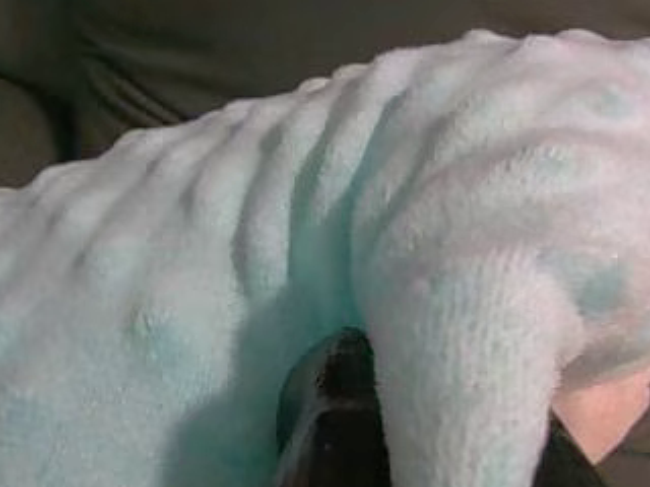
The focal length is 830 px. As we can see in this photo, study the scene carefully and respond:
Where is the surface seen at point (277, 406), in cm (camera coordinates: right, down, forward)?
(-0.6, 2.2, 10.7)

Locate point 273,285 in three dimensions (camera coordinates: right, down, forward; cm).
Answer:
(-0.7, 0.6, 11.9)

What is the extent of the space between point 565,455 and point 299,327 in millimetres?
54

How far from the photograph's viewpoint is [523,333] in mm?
68

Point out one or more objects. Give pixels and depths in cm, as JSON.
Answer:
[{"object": "pillow", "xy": [474, 445], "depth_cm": 6.2}]

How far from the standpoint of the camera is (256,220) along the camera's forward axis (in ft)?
0.42

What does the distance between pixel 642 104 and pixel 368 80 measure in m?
0.04

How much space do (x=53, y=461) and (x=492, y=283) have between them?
60 mm

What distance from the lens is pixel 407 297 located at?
0.07 m

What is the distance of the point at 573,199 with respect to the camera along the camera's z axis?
0.09 meters

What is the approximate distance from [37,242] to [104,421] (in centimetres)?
5.0

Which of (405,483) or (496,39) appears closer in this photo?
(405,483)

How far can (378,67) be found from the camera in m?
0.14

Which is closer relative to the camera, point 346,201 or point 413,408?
point 413,408

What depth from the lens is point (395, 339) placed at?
7.2 centimetres

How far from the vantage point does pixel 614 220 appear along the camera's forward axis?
87 mm

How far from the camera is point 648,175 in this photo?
0.10 metres
